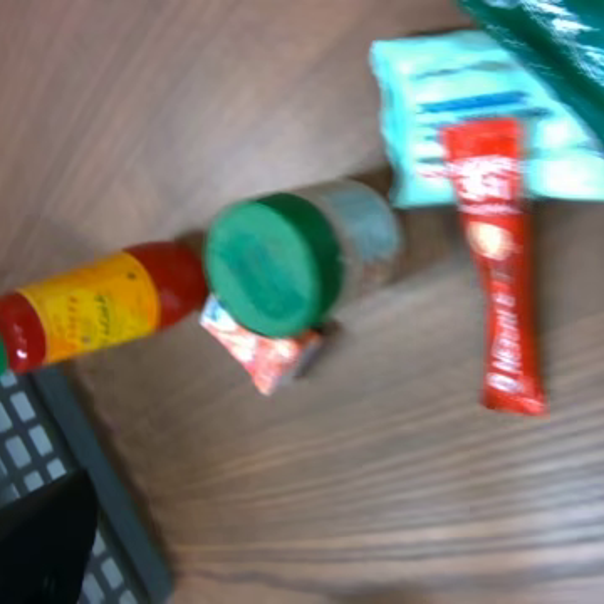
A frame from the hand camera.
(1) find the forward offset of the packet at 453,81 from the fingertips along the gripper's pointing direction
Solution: Approx. 17.6 cm.
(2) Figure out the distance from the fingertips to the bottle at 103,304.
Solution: Approx. 28.0 cm.
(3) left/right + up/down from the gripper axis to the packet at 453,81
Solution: Right 4.0 cm; up 6.0 cm.
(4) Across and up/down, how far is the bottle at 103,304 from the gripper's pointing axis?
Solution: Left 15.5 cm; down 6.7 cm.
